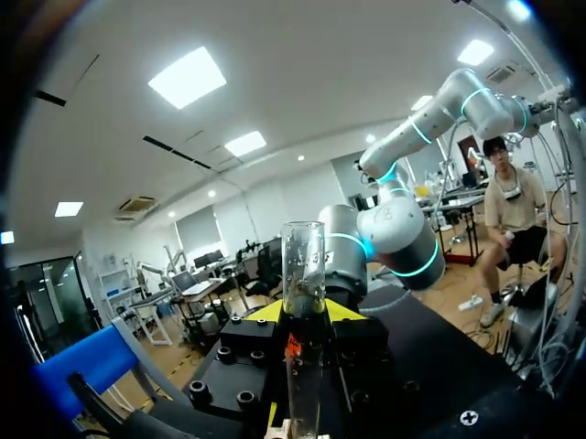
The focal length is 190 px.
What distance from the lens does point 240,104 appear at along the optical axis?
186.6cm

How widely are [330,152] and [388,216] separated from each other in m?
4.715

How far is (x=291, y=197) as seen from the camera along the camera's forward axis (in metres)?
5.149

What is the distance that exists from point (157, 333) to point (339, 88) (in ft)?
16.589

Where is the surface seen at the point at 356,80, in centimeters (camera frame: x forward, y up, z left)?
(193.9, 197.4, -70.9)

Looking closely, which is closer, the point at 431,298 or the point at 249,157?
the point at 431,298

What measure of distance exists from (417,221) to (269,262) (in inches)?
102.93

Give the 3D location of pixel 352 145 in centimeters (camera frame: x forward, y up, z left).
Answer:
(451.3, 211.9, -127.1)

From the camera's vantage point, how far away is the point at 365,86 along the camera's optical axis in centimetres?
212.1

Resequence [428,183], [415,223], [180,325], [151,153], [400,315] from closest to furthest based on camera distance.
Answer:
[415,223]
[400,315]
[151,153]
[180,325]
[428,183]

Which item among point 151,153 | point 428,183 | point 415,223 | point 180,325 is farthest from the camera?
point 428,183

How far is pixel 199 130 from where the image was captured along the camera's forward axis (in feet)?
6.530

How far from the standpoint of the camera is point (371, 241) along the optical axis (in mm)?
286

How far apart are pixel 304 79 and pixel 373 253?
90.41 inches

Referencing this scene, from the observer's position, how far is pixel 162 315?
3.547 m

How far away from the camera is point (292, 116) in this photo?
101.10 inches

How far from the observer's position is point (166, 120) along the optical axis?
4.860 feet

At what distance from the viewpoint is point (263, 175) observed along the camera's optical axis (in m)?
4.619

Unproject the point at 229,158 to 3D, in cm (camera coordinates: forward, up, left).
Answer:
(320.7, 128.8, 134.0)

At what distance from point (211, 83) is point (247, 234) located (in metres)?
4.202

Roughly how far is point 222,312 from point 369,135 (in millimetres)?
4651

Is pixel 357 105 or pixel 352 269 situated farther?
pixel 357 105
